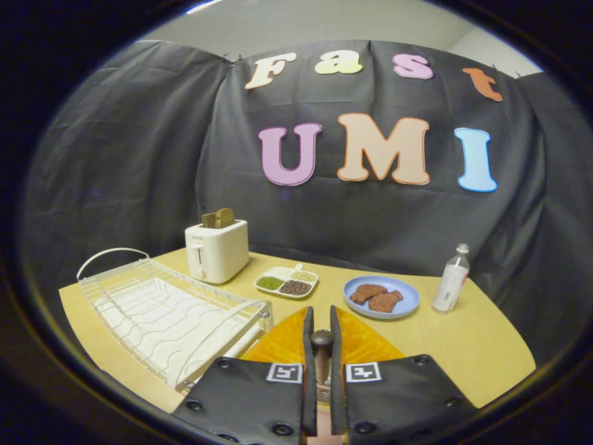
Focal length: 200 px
the spot at [427, 168] camera distance = 23.7 inches
distance camera to the spot at [433, 152] = 22.8 inches
the spot at [344, 140] observed depth = 27.7 inches
shallower of the spot at [465, 316] and the spot at [204, 217] = The spot at [465, 316]
the spot at [465, 316] to the spot at [433, 152] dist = 25.2 inches
